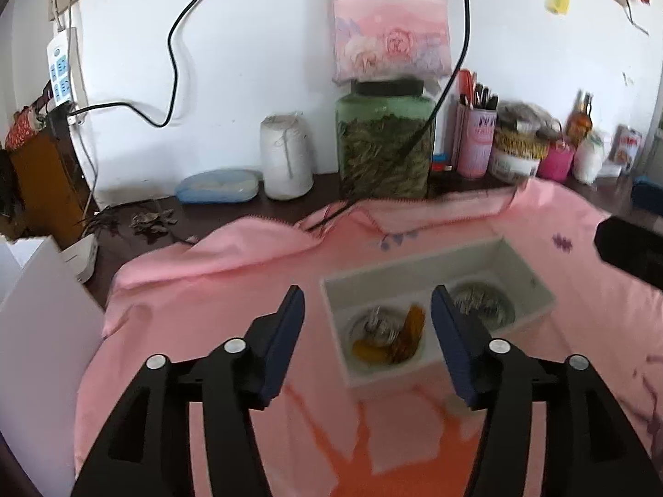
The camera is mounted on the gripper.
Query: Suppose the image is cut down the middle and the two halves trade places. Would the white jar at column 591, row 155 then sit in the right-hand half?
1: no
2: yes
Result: 1
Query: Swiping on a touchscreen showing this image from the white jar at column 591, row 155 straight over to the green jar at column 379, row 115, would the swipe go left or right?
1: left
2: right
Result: 1
